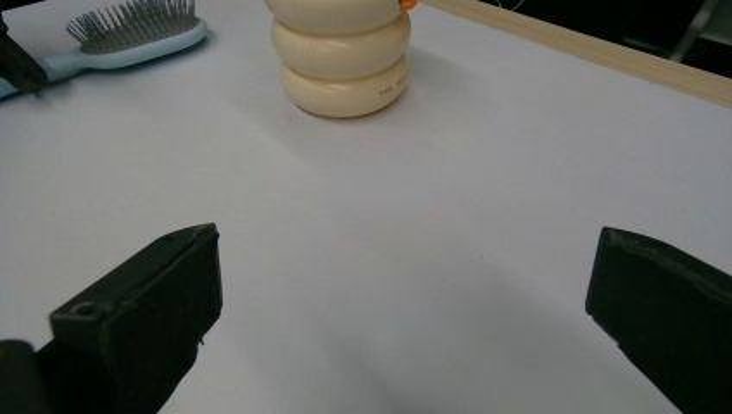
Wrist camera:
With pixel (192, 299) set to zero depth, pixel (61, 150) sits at 8.2 inches.
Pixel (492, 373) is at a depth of 6.5 inches.
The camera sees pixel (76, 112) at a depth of 12.2 inches.
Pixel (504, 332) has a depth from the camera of 7.0 inches.
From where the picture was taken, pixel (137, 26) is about 14.0 inches away.
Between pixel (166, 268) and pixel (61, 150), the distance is 11.6 inches.
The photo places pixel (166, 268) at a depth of 2.6 inches.
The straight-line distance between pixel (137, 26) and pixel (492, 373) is 16.4 inches.
